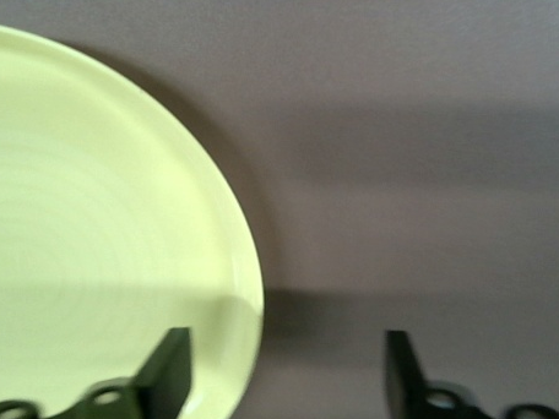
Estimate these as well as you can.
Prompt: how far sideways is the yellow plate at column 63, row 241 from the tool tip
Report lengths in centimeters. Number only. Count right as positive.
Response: -8.3

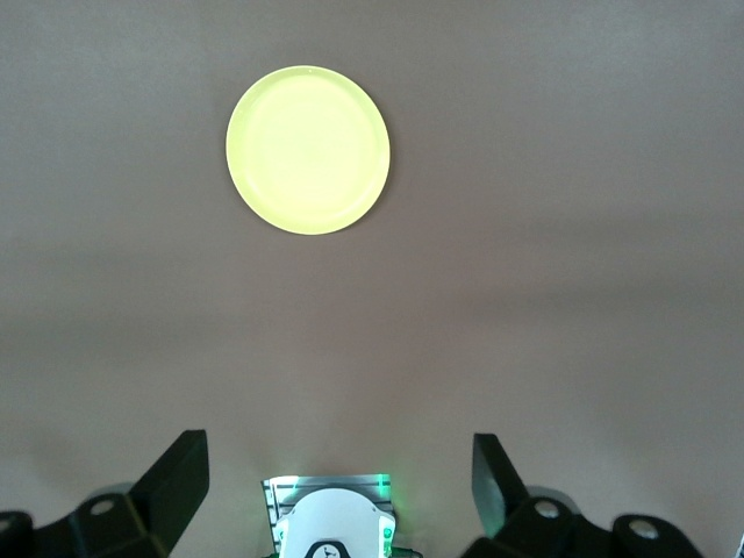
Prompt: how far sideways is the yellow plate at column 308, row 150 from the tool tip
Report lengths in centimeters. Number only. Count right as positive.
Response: -6.2

